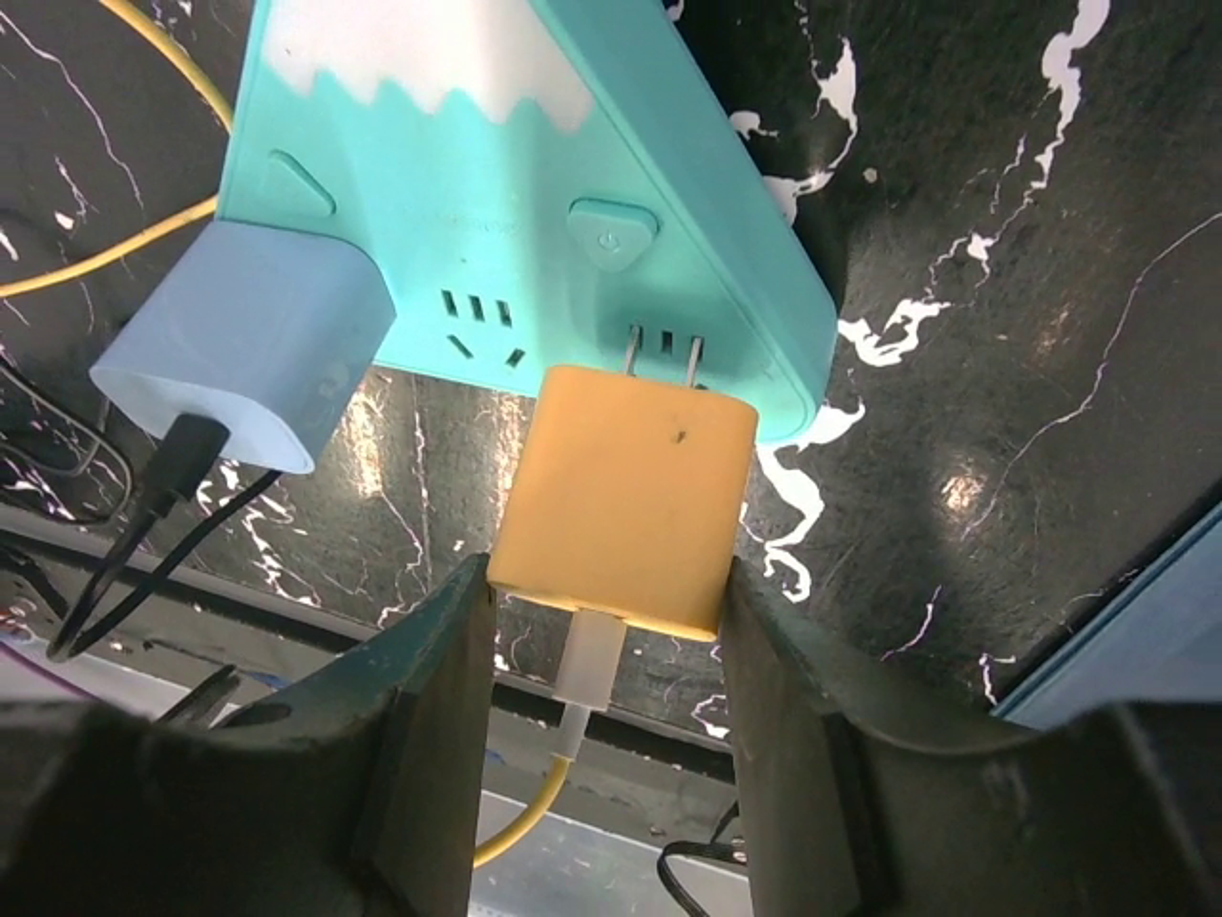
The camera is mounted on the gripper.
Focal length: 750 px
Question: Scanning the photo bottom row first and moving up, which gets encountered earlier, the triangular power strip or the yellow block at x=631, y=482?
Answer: the yellow block

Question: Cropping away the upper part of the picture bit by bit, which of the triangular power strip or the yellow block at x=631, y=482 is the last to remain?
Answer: the yellow block

